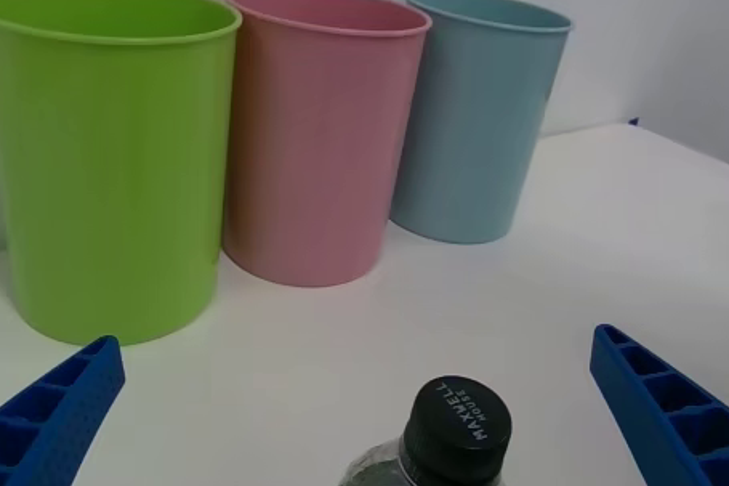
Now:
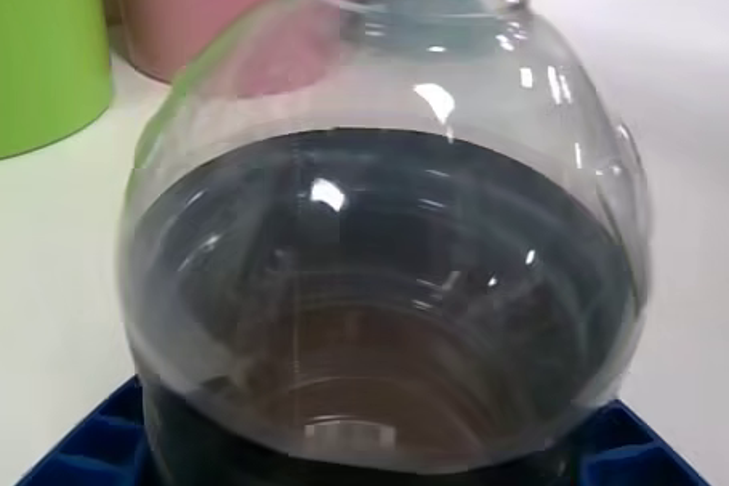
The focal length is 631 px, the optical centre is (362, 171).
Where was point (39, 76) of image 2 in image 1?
[182, 289]
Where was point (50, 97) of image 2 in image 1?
[185, 301]
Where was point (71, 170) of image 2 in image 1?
[196, 359]
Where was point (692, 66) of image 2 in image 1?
[658, 285]
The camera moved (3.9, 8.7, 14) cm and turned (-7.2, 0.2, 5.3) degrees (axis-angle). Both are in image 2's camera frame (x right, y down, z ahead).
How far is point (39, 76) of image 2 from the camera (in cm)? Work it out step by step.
Same point in image 1: (182, 289)
Lens distortion: small
Corrected for the turn = (182, 289) rotated by (7.2, -0.2, -5.3) degrees = (191, 224)
Parallax in x = 191 - 39 = 152 px
Pixels from centre = 191 - 362 = -171 px
Depth = (focal length × move right - pixels from centre × move ahead) / parallax = (631 × 3.9 - (-171) × 14) / 152 = (2460.9 - (-2394)) / 152 = 4854.9 / 152 = 31.9 cm
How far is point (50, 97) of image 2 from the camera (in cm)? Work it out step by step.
Same point in image 1: (185, 301)
Lens distortion: small
Corrected for the turn = (185, 301) rotated by (7.2, -0.2, -5.3) degrees = (195, 236)
Parallax in x = 195 - 50 = 145 px
Pixels from centre = 195 - 362 = -167 px
Depth = (focal length × move right - pixels from centre × move ahead) / parallax = (631 × 3.9 - (-167) × 14) / 145 = (2460.9 - (-2338)) / 145 = 4798.9 / 145 = 33.1 cm
